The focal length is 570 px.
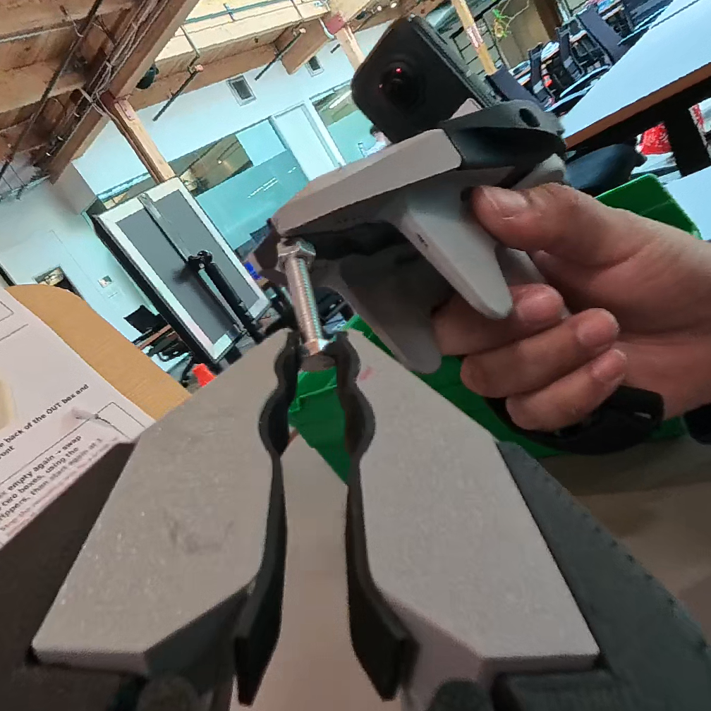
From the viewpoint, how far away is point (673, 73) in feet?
5.47

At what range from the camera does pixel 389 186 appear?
6.15 inches

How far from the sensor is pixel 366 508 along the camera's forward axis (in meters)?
0.08

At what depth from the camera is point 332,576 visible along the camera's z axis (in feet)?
1.30

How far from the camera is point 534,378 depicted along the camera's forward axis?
8.09 inches

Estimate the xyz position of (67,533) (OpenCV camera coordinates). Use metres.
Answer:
(-0.040, 0.025, 0.074)

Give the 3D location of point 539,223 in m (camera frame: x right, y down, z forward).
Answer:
(0.058, -0.041, 0.190)

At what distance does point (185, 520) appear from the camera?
0.08 m

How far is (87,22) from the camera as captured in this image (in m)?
4.76

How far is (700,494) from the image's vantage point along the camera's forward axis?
29.7 cm

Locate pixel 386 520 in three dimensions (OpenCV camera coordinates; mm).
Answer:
(4, 24, 80)

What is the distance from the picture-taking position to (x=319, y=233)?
0.516 feet
